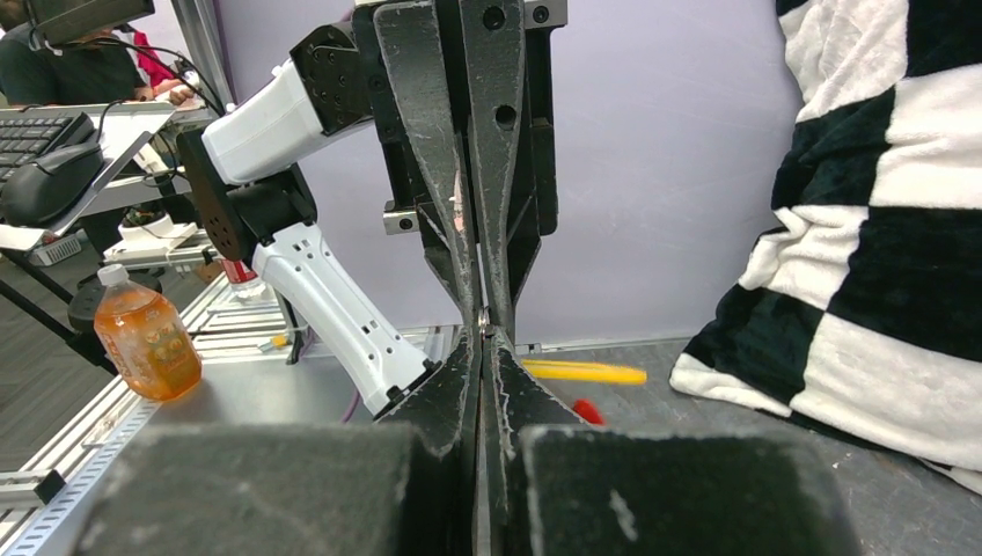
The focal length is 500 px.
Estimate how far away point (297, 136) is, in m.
0.359
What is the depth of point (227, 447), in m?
0.033
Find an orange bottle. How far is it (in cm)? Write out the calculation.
Location: (145, 338)
Opposite edges: (106, 266), (177, 396)
Span in the image = sqrt((177 - 106)**2 + (396 - 266)**2) = 148 px
Real span ~ 20.4 cm
Depth = focal length * real span / span in the image = 500 * 20.4 / 148 = 68.9 cm
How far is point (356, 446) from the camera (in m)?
0.033
